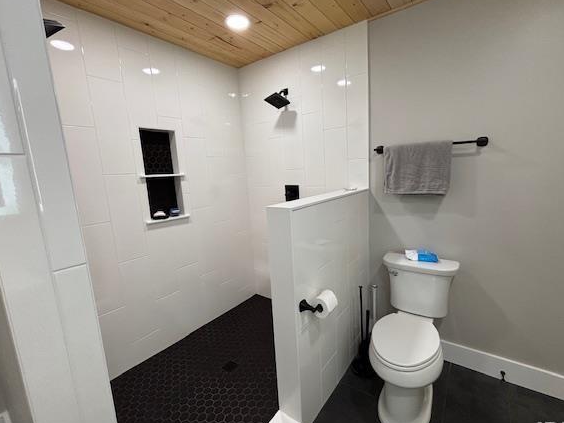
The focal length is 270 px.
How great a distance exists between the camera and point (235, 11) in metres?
1.62

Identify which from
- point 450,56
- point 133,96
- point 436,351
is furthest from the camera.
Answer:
point 133,96

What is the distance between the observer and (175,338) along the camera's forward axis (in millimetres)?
2164

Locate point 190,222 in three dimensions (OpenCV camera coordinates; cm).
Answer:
(-74, 9, 221)

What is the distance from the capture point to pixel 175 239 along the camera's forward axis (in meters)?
2.12

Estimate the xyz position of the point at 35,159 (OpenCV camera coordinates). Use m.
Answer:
(-0.44, -0.09, 0.49)

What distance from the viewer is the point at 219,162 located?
2417 mm

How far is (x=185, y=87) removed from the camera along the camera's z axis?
6.96ft

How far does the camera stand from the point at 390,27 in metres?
1.71

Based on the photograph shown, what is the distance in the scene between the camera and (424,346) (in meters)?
1.34

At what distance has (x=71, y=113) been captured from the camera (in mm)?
1591

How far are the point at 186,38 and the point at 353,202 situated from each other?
1.67 metres

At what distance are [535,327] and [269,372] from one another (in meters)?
1.66

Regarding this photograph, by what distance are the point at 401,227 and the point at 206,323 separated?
184 cm

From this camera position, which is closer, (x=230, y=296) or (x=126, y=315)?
(x=126, y=315)

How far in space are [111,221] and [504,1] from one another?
2611 millimetres

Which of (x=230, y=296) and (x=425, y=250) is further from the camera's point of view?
(x=230, y=296)

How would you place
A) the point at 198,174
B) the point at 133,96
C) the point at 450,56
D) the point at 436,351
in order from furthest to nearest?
1. the point at 198,174
2. the point at 133,96
3. the point at 450,56
4. the point at 436,351

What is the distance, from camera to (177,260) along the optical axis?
7.03ft

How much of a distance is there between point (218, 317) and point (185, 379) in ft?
2.33

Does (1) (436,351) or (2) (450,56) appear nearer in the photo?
(1) (436,351)

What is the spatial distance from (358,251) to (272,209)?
911 mm

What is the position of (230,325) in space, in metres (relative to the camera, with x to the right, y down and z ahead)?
(-0.45, 1.00, 2.35)
